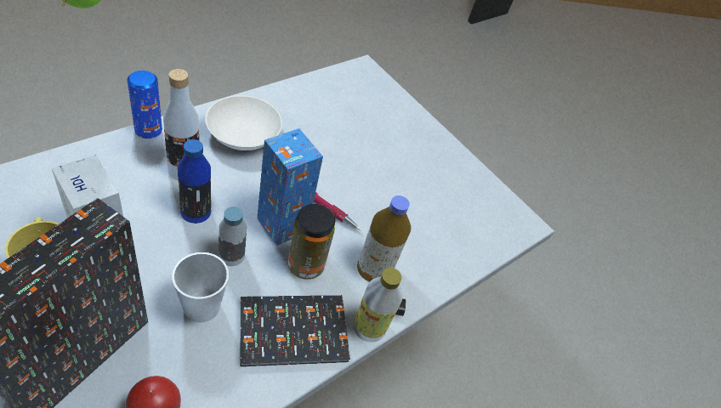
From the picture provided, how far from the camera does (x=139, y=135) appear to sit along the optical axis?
1.115 meters

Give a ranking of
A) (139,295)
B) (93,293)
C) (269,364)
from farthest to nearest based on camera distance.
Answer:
(269,364) → (139,295) → (93,293)

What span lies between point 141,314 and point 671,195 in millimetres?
2509

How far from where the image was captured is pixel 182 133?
97.9 cm

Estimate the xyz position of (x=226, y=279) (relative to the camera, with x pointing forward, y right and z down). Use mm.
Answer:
(847, -202, 114)

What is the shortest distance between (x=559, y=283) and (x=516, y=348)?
37.2 cm

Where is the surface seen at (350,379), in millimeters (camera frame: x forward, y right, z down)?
(1731, -30, 542)

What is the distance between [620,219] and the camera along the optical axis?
2.434 m

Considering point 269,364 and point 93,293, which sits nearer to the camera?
point 93,293

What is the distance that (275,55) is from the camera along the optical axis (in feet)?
8.830

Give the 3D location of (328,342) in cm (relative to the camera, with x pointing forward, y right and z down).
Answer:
(90.7, -5.2, 22.5)

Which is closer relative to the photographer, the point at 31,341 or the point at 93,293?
the point at 31,341

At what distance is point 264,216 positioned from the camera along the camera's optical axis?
101.6 centimetres

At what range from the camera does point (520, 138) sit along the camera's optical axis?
2.659 m

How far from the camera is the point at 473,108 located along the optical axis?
107.64 inches

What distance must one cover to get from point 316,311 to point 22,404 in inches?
16.87

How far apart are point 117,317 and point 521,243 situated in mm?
763

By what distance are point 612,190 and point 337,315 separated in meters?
2.010

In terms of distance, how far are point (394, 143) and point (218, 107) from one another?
0.388 meters

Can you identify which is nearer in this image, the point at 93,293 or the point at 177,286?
the point at 93,293

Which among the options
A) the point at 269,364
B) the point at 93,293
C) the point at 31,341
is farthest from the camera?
the point at 269,364

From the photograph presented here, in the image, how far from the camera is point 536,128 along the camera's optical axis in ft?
8.955

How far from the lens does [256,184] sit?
110.5cm
